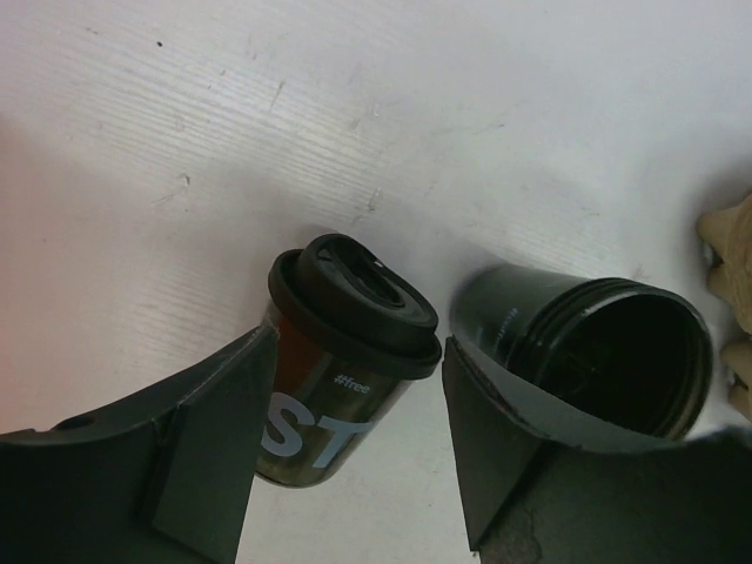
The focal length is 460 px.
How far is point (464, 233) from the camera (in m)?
0.27
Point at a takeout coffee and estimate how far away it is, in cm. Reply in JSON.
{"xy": [341, 358], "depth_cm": 18.4}
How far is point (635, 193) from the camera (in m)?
0.29
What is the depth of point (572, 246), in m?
0.29
